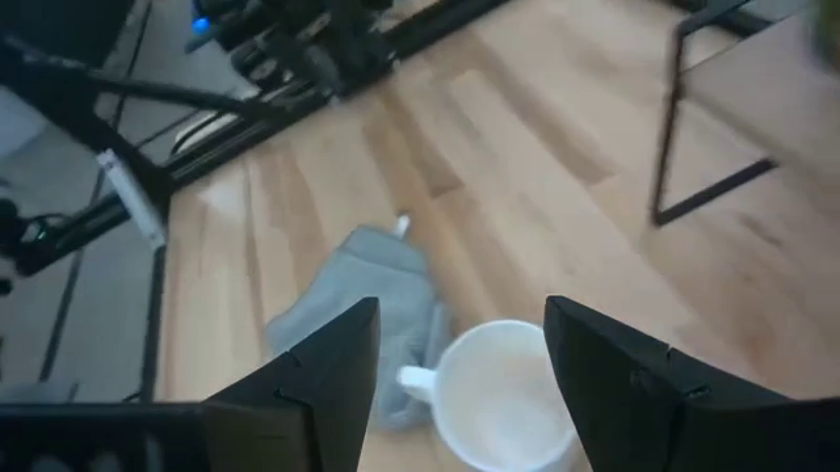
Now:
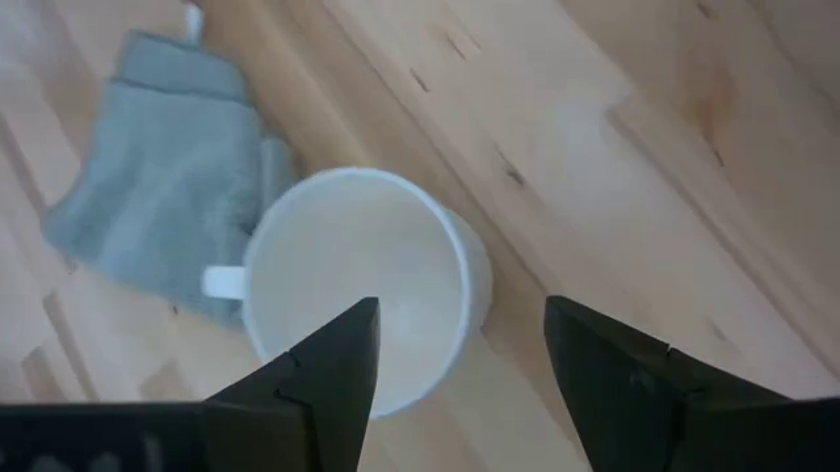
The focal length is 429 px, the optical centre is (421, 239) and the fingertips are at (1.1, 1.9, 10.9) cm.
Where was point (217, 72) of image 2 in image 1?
[410, 257]
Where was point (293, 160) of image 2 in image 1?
[450, 321]
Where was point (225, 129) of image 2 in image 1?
[409, 290]
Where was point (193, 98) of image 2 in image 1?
[390, 269]
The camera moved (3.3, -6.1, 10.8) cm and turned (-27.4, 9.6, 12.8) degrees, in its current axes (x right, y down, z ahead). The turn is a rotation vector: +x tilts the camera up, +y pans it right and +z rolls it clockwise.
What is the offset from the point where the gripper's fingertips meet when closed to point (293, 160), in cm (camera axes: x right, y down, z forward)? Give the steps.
Same point in image 1: (450, 321)
Lens distortion: small
Without the rotation = (450, 321) rotated by (27.4, -9.6, -12.8) degrees = (371, 112)
Parallax in x = 371 - 293 = 78 px
Pixels from centre = 371 - 421 = -50 px
Depth = (focal length * move right - pixels from centre * move ahead) / parallax = (429 * 3.3 - (-50) * 10.8) / 78 = (1415.7 - (-540)) / 78 = 1955.7 / 78 = 25.1 cm
Right of the camera = (x - centre x) * depth / focal length = (293 - 421) * 25.1 / 429 = -7.5 cm
Down from the camera = (y - centre y) * depth / focal length = (160 - 239) * 25.1 / 429 = -4.6 cm
Offset = (right, down, depth) - fingertips = (-7.5, -4.6, 25.1) - (1.1, 1.9, 10.9) = (-8.6, -6.5, 14.2) cm
Would the fingertips close on that exact spot? no
